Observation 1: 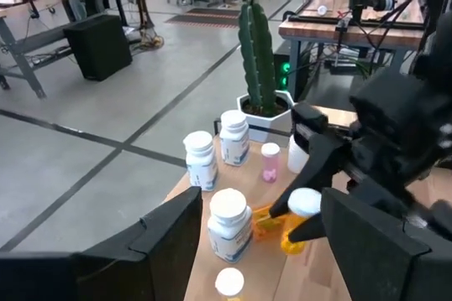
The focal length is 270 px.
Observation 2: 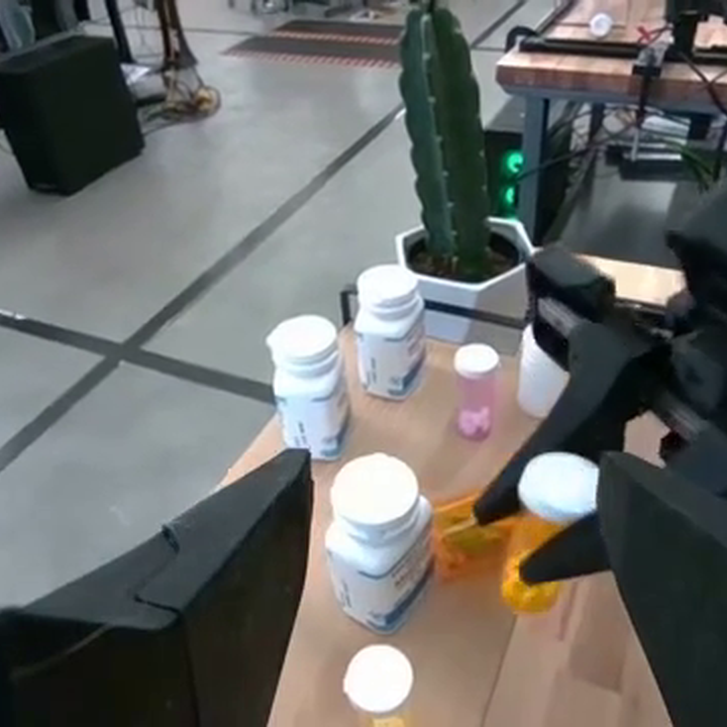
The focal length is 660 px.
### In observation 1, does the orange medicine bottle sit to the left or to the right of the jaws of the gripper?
right

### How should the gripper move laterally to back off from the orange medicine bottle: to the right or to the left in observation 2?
left

